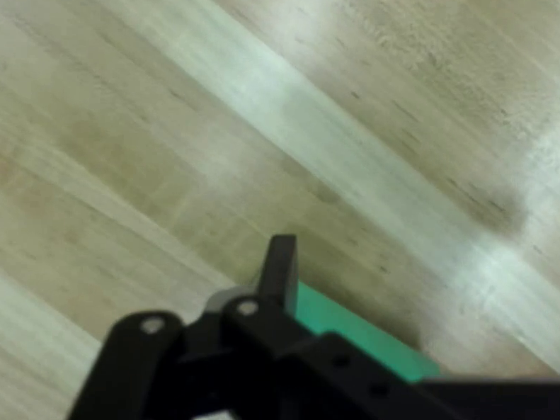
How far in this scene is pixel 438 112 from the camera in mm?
187

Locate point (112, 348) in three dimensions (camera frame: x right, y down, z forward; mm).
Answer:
(-31, 26, 104)

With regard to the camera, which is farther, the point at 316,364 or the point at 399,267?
the point at 399,267

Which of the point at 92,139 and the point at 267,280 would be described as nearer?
the point at 267,280

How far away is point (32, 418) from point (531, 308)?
8.15 inches

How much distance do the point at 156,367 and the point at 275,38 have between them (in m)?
0.13

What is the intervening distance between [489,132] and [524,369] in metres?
0.10

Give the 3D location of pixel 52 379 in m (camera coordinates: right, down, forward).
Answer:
(-0.091, 0.069, 0.225)

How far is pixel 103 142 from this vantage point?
205 millimetres

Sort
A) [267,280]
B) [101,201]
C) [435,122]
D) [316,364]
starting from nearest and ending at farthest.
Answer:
[316,364] → [267,280] → [435,122] → [101,201]

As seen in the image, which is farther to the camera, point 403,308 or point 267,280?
point 403,308

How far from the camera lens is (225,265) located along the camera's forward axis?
20.8cm

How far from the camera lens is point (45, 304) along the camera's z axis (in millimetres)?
220

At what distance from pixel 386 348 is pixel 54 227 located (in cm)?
13.5

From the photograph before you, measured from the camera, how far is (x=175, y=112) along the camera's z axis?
0.655 ft

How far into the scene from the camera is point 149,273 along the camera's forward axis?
0.21m

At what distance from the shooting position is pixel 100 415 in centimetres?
8.7

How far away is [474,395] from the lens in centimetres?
8.8

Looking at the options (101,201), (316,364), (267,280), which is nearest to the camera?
(316,364)

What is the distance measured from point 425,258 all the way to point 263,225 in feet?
0.21

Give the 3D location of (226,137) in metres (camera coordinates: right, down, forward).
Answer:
(-0.020, -0.027, 0.199)

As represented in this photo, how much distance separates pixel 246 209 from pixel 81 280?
7.2 cm

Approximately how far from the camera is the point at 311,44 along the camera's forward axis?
18.9 centimetres
